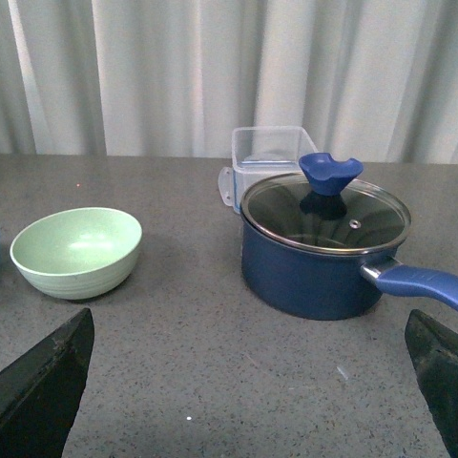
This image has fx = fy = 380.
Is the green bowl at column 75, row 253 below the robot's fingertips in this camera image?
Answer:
no
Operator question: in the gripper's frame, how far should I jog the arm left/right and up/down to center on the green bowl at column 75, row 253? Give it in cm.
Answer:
left by 17.0cm, then down by 17.5cm
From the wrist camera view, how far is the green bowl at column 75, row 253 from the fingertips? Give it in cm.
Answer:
38.7cm
